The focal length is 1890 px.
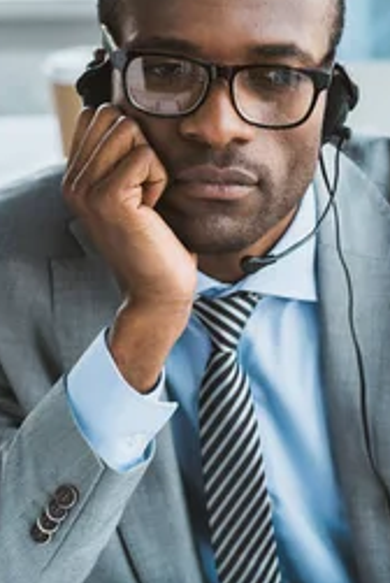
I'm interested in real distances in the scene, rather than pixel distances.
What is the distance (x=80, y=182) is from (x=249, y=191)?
117 millimetres

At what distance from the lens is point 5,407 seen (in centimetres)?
141

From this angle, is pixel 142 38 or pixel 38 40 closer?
pixel 142 38

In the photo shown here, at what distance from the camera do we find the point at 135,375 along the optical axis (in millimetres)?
1254

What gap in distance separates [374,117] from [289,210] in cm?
71

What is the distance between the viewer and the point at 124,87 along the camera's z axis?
4.26 feet

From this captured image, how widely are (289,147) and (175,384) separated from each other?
208 mm

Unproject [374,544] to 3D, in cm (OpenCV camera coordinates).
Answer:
(13, 18, 139)

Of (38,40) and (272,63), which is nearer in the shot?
(272,63)

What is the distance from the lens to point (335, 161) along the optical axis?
4.68 ft

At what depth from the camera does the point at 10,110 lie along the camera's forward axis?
5.03m

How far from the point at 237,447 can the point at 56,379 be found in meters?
0.14

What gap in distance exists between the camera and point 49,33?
12.6 feet

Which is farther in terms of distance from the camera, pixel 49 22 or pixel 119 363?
pixel 49 22

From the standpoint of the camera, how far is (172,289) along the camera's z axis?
1.26 m

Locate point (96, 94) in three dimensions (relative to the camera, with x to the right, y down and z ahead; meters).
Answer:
(-0.07, -0.14, 1.36)

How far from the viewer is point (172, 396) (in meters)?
1.39

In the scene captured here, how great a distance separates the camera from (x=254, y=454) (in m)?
1.38

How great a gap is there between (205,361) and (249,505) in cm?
11

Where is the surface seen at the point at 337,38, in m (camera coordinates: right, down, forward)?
(0.10, -0.18, 1.32)

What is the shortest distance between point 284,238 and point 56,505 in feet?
0.93
